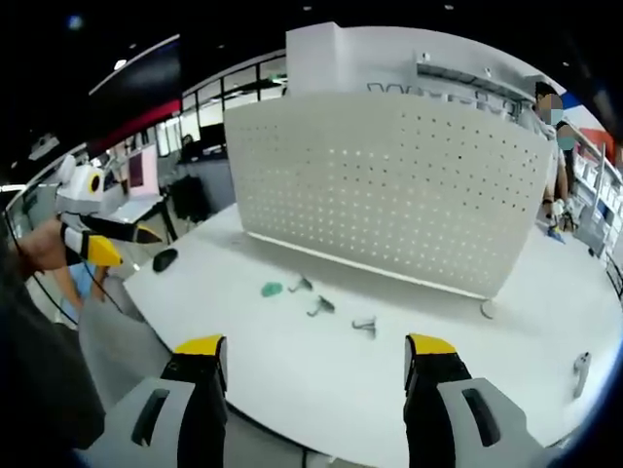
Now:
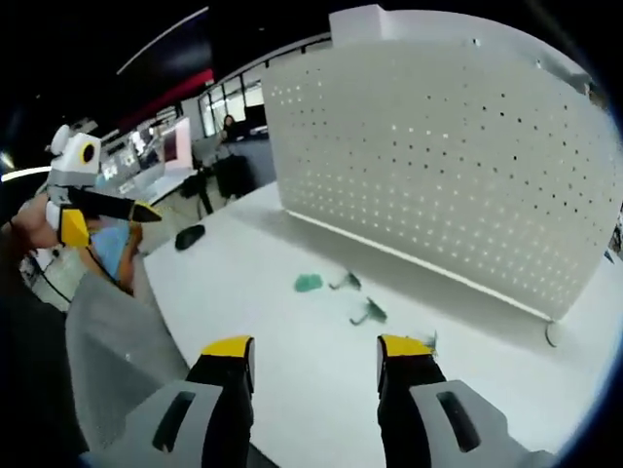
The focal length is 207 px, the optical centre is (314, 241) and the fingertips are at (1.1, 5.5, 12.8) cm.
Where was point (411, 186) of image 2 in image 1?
[355, 201]
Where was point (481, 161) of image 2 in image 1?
[415, 173]
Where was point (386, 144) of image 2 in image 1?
[335, 168]
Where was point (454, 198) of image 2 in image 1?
[393, 204]
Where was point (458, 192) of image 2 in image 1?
[396, 199]
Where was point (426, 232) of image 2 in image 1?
[373, 234]
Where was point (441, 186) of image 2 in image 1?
[382, 196]
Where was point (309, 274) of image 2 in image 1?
[272, 283]
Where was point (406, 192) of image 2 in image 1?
[350, 206]
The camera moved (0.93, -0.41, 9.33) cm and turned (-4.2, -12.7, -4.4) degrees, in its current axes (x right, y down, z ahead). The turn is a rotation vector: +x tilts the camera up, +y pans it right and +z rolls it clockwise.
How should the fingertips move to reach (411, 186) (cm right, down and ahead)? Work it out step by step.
Same point in image 1: (355, 201)
Lens distortion: too large to triangulate
Estimated depth ≈ 28.5 cm
Right of the camera ≈ 14.8 cm
Down from the camera ≈ -8.4 cm
From the fingertips = (right, down, depth) − fingertips = (14.8, -8.4, 28.5) − (1.1, 5.5, 12.8) = (13.7, -13.9, 15.7) cm
Between the fingers? no
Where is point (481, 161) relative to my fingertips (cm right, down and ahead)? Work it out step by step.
Same point in image 1: (415, 173)
Lens distortion: too large to triangulate
Estimated depth ≈ 18.8 cm
Right of the camera ≈ 21.6 cm
Down from the camera ≈ -10.4 cm
From the fingertips = (right, down, depth) − fingertips = (21.6, -10.4, 18.8) − (1.1, 5.5, 12.8) = (20.5, -15.9, 6.0) cm
Between the fingers? no
